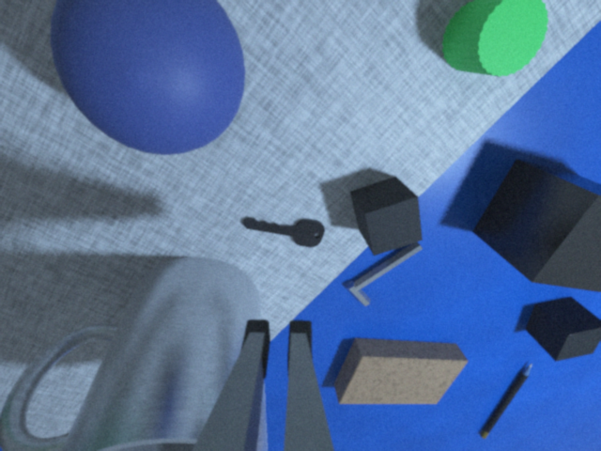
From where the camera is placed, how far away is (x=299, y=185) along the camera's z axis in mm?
193

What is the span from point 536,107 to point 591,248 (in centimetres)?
8.8

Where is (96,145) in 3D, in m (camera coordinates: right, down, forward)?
(-0.107, -0.042, 0.165)

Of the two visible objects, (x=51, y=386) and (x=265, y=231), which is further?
(x=51, y=386)

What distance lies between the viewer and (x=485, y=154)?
201 mm

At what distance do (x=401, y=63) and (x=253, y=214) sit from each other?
11.9 centimetres

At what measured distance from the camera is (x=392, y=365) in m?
0.267

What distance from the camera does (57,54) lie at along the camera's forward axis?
0.098 metres

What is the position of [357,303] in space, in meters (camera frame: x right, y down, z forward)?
(0.046, 0.063, 0.252)

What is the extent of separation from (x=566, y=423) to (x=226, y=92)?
1.936 ft

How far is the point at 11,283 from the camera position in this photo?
0.651ft

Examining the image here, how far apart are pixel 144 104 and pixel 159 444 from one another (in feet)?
0.625

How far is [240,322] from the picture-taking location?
17.9 cm

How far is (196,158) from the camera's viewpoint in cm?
17.6

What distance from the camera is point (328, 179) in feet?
0.635

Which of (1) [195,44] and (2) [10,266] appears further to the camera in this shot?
(2) [10,266]
